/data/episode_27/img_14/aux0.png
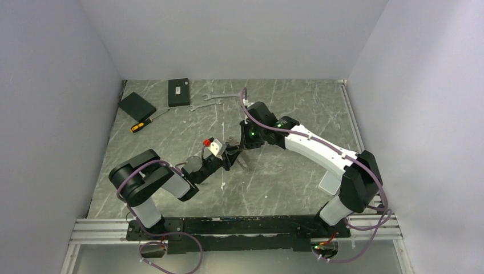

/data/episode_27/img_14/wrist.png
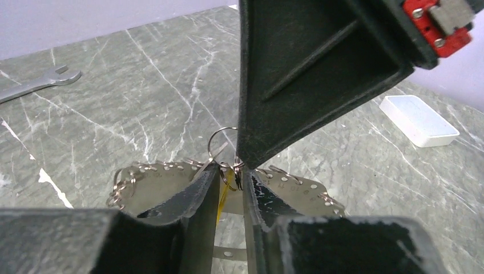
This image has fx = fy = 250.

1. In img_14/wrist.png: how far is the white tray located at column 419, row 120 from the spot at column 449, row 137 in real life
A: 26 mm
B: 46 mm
B: 46 mm
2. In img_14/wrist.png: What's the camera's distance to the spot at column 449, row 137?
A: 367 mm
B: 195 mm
A: 367 mm
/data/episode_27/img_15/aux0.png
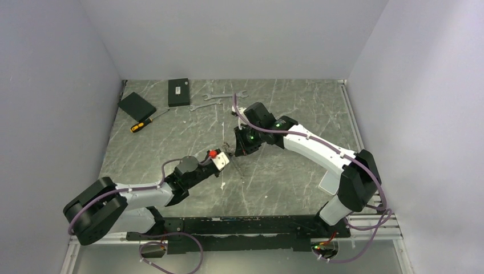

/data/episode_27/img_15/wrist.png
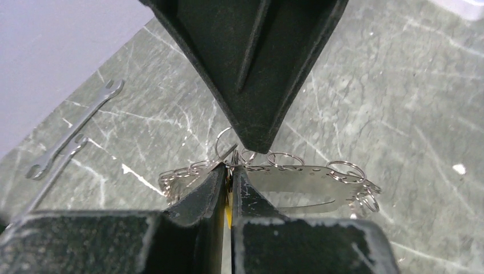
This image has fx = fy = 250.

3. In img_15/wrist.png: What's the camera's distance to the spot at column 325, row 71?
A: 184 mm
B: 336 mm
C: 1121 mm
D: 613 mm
B: 336 mm
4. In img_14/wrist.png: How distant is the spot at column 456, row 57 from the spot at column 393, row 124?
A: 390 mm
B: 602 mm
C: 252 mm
C: 252 mm
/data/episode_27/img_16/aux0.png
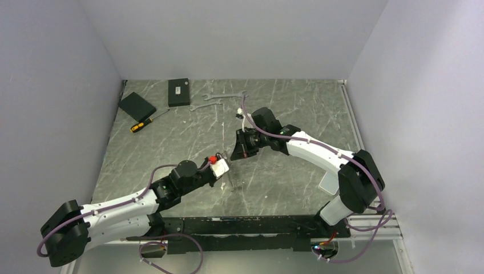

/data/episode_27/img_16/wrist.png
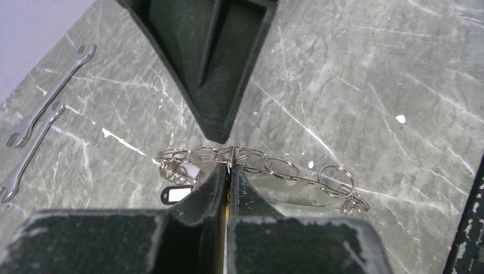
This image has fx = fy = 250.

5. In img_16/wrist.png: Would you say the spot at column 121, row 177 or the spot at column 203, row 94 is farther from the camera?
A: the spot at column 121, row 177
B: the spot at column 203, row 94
A: the spot at column 121, row 177
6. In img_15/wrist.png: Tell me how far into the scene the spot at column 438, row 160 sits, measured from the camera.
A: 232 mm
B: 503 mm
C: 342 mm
A: 232 mm
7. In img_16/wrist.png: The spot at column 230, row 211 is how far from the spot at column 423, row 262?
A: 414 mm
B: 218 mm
B: 218 mm
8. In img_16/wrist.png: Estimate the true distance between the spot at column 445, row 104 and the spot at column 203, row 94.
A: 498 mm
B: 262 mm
B: 262 mm
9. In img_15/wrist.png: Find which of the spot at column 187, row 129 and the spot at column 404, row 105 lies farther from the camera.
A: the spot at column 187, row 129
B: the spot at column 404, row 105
A: the spot at column 187, row 129
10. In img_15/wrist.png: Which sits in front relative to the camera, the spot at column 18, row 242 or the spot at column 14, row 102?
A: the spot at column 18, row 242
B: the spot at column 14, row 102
A: the spot at column 18, row 242
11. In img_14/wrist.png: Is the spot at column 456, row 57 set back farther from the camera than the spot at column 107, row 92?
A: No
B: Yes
B: Yes
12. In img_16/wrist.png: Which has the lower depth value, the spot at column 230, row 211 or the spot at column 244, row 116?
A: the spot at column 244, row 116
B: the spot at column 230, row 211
B: the spot at column 230, row 211
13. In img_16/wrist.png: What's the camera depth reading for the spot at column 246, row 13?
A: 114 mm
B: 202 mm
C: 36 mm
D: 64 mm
A: 114 mm
